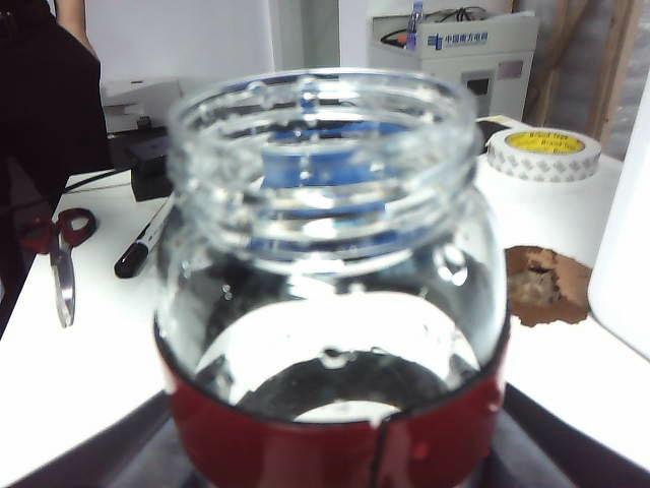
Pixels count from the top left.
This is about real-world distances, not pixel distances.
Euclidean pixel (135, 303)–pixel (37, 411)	94 mm
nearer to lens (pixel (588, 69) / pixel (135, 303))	Pixel (135, 303)
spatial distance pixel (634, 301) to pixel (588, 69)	1690 mm
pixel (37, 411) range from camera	248 mm
